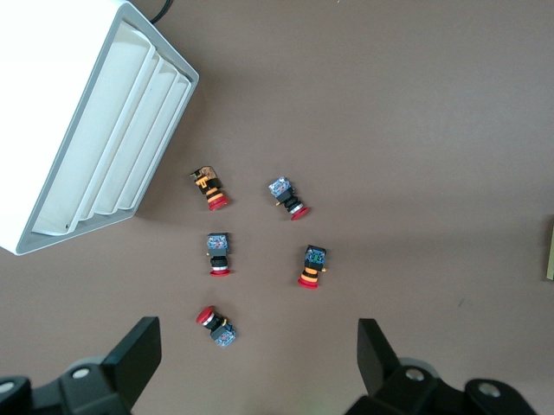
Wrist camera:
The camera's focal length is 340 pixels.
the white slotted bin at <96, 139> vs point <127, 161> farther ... Point <127, 161>
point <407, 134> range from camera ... 60.6cm
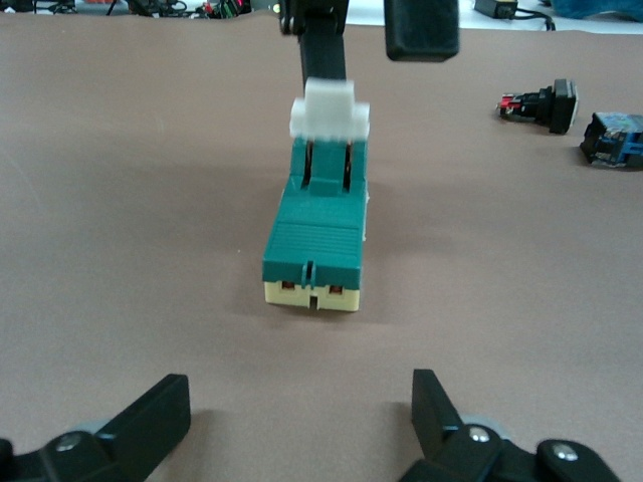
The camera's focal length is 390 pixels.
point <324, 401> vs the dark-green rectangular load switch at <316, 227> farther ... The dark-green rectangular load switch at <316, 227>
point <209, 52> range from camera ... 51.6cm
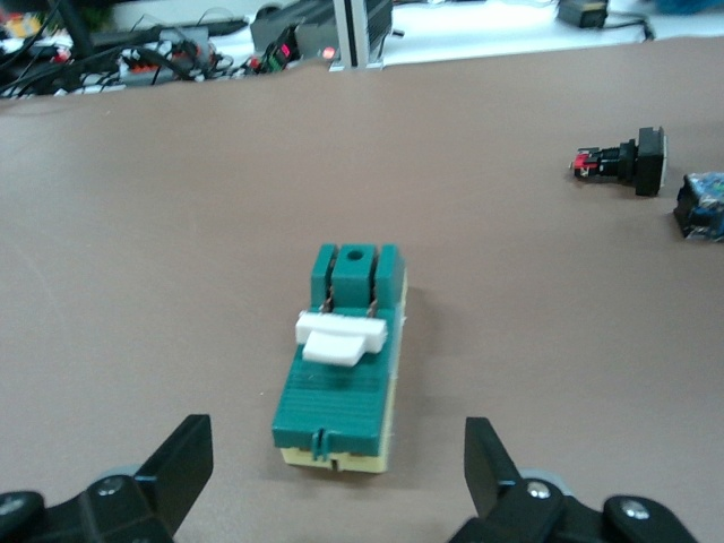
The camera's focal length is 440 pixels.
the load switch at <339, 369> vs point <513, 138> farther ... Point <513, 138>
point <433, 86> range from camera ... 57.1cm
